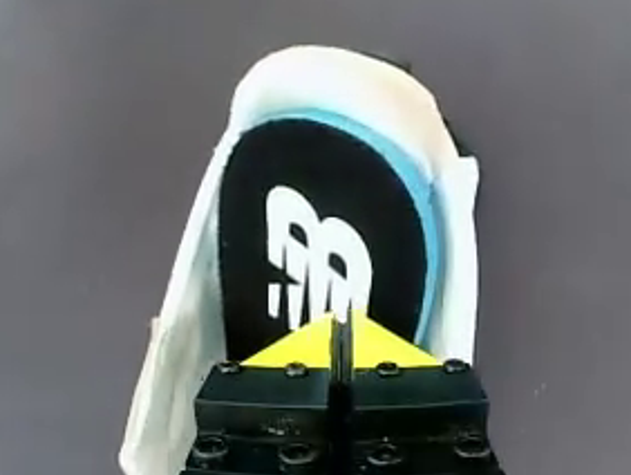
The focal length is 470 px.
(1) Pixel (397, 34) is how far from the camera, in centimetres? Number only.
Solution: 21.1
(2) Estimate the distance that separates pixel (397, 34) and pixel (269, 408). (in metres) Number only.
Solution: 0.189
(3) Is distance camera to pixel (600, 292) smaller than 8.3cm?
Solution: no
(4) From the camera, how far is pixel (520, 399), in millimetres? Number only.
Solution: 192
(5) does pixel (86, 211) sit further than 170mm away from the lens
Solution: yes
